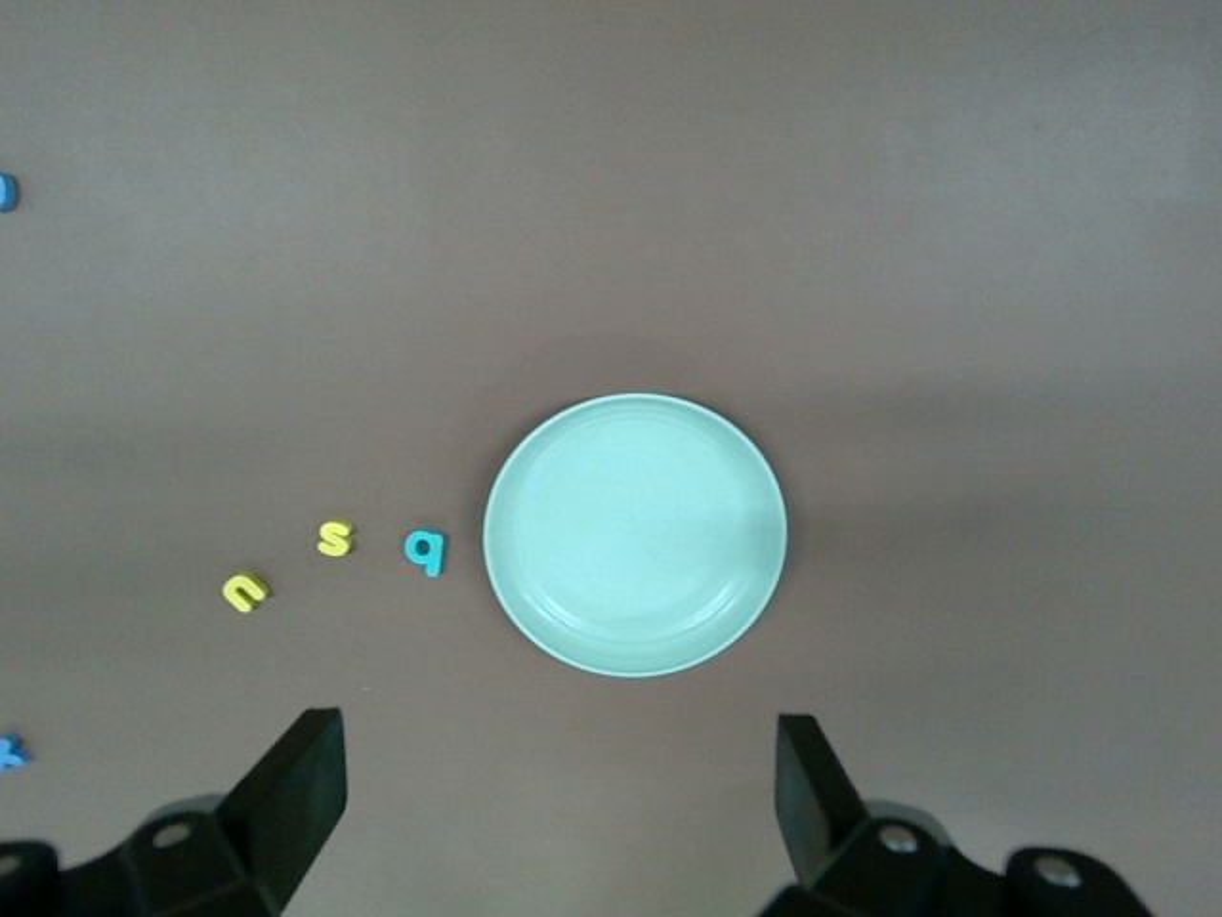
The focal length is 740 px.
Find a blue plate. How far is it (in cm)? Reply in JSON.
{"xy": [634, 520], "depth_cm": 50.5}
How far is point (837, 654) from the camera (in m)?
0.538
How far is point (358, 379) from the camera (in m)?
0.479
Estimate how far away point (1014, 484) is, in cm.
50.6
